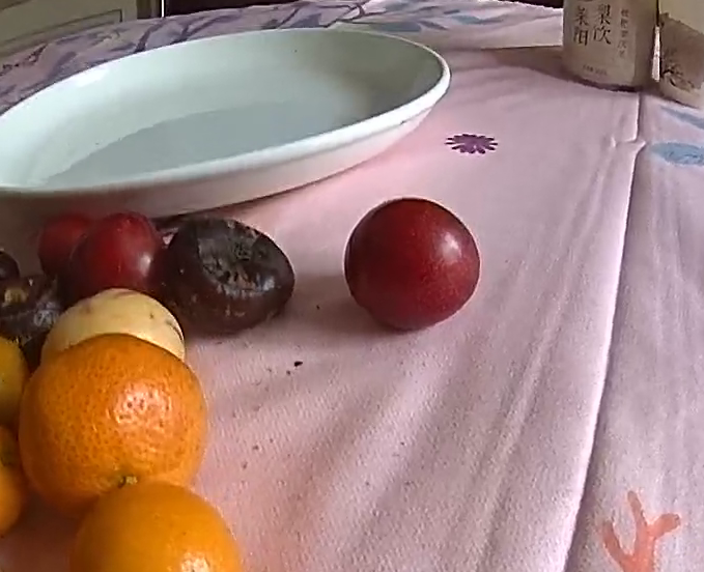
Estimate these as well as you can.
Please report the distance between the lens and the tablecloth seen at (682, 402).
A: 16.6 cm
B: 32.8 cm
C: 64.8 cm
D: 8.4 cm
A
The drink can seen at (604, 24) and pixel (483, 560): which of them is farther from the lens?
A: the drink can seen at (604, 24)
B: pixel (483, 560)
A
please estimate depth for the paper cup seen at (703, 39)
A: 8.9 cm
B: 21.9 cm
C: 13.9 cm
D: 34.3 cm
D
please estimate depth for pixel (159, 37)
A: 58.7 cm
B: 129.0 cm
A
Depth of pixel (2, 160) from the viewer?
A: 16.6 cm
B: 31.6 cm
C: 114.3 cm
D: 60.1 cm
B
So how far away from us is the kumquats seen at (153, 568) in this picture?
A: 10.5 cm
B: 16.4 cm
A
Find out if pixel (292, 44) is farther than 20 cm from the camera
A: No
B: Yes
B
